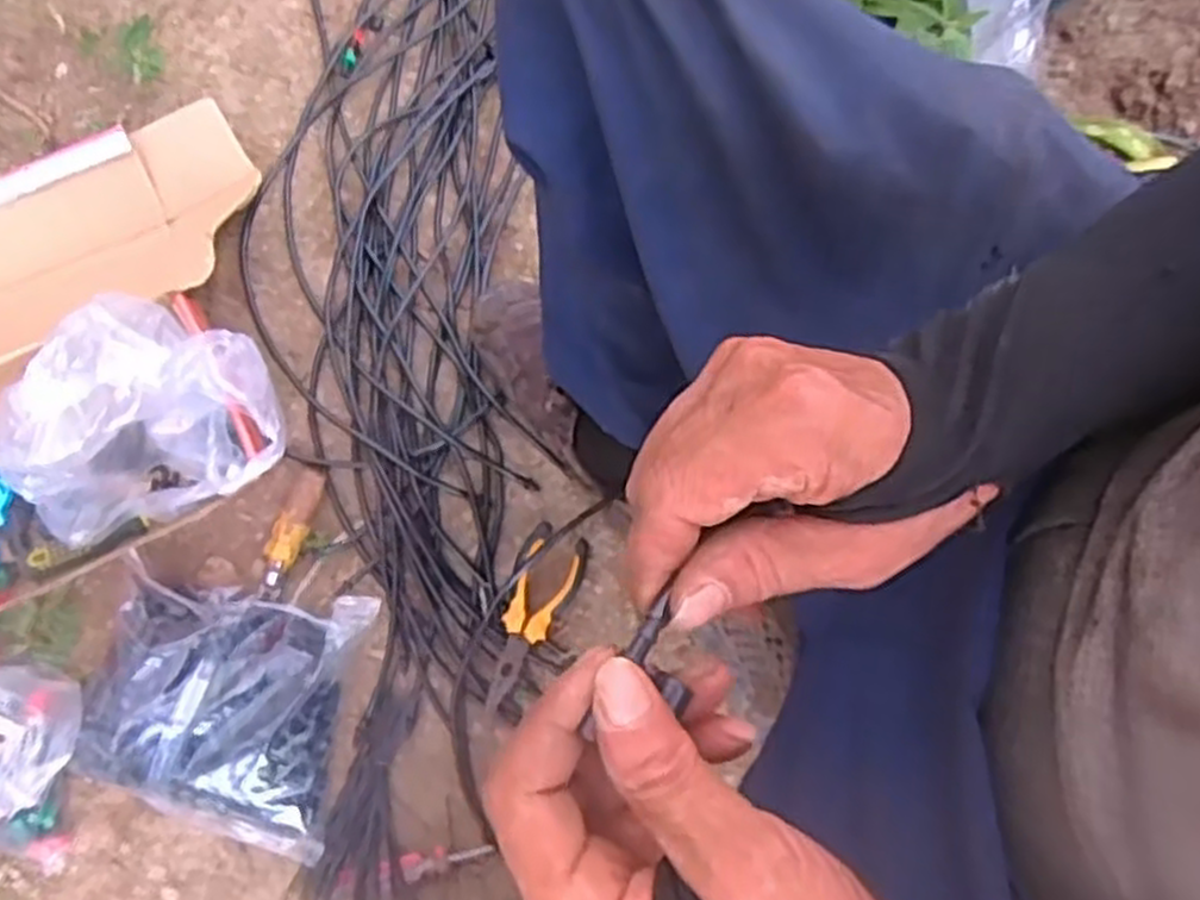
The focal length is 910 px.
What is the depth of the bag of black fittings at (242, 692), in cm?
70.6
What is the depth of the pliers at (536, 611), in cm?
74.4
